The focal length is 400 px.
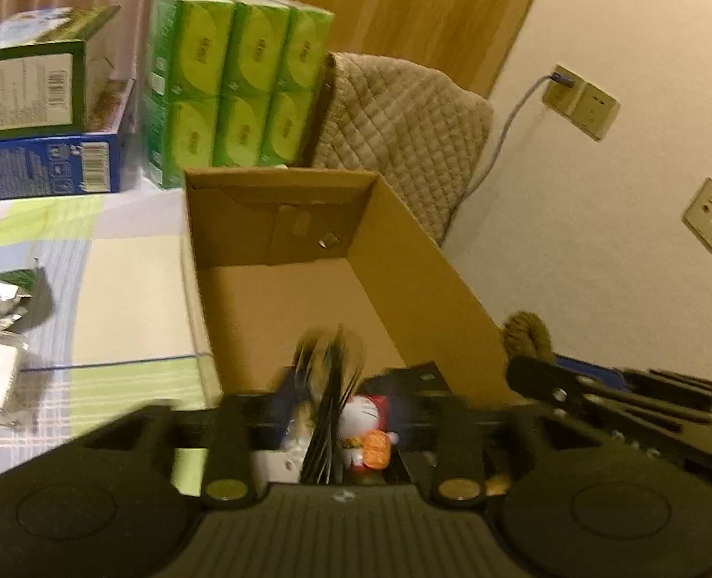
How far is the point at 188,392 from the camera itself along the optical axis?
12.64 inches

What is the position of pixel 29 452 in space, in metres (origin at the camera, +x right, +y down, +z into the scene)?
(-0.265, 0.137, 0.221)

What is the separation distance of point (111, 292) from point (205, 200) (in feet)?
0.47

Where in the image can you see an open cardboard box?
(429, 273)

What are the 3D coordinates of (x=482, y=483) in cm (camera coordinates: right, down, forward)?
(2.3, 3.5, 6.2)

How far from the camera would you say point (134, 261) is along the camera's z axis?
15.62 inches

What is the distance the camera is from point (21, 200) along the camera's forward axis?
38.4cm

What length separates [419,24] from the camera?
61.9 centimetres

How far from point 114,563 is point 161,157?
0.52 metres

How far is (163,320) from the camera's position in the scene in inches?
14.21

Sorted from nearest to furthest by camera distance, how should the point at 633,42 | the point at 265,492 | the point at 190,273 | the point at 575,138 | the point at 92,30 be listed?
the point at 265,492
the point at 190,273
the point at 92,30
the point at 633,42
the point at 575,138

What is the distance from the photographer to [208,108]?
45.5cm

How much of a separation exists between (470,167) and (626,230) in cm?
39.5

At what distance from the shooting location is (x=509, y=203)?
81.3 cm

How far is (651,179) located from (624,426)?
2.053 feet

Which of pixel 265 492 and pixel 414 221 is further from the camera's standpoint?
pixel 414 221

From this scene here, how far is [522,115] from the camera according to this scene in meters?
0.74

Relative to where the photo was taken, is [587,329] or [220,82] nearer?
[220,82]
